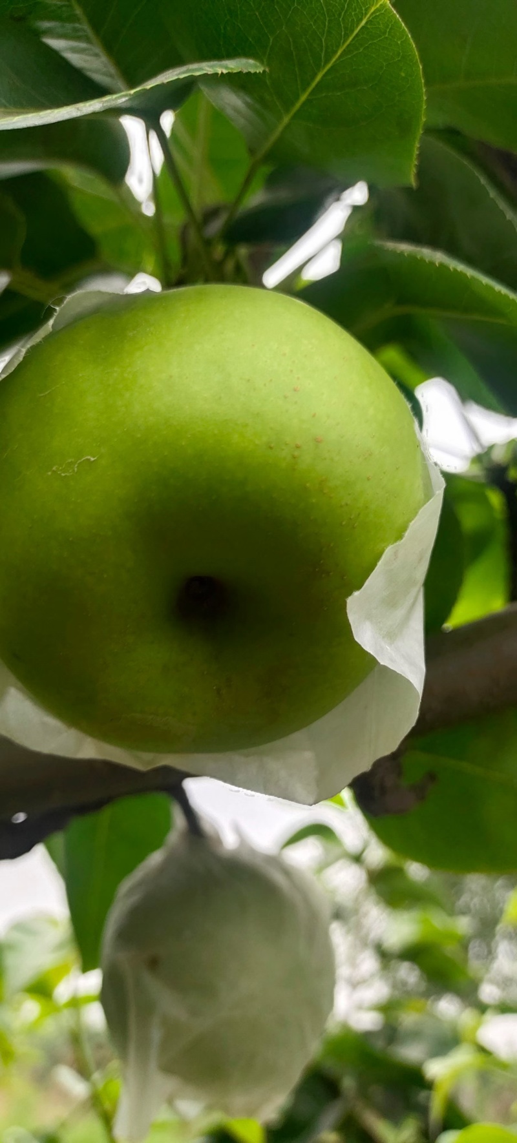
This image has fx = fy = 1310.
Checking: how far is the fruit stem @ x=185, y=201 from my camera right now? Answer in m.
approx. 0.277 m
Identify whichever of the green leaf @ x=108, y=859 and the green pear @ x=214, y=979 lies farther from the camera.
the green leaf
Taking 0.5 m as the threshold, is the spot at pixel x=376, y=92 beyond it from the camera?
no
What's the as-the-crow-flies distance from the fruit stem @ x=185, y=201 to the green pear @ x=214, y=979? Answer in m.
approx. 0.209 m
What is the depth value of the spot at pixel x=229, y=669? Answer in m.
approx. 0.250 m
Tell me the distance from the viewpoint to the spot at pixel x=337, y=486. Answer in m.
approx. 0.233 m
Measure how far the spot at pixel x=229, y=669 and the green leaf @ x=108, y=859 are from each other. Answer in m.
approx. 0.187 m
